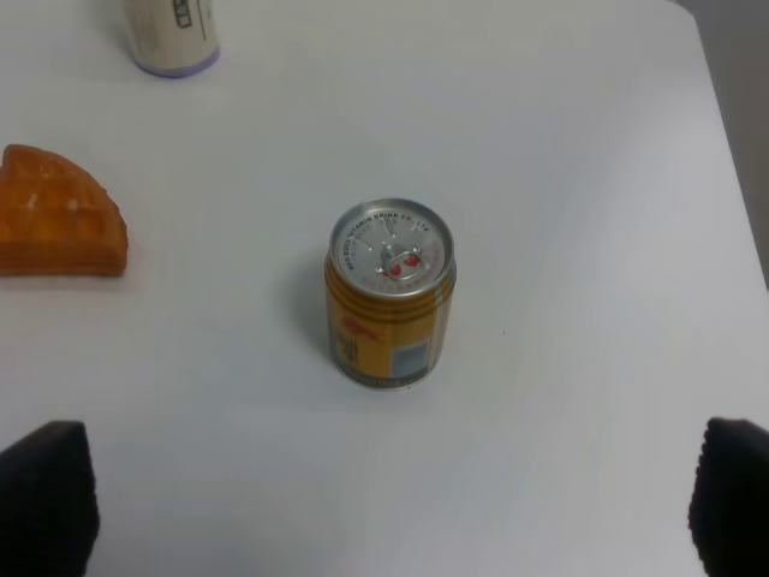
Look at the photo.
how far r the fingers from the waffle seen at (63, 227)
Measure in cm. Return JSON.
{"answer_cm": 34.8}
